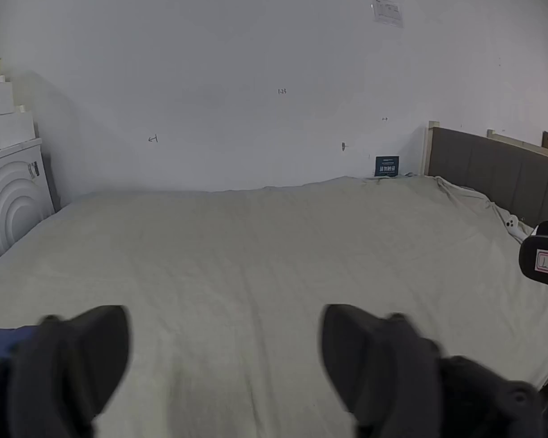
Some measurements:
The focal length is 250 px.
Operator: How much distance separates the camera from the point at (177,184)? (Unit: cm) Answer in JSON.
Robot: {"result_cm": 120.3}
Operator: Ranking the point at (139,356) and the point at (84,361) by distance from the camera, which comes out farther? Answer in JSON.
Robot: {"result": "point at (139,356)"}
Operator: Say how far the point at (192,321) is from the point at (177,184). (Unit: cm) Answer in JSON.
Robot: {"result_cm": 90.2}
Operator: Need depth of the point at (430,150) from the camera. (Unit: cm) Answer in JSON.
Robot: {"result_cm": 135.4}
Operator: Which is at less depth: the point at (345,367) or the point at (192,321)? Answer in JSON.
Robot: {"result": "point at (345,367)"}
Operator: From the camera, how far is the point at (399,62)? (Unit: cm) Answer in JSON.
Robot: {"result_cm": 118.9}
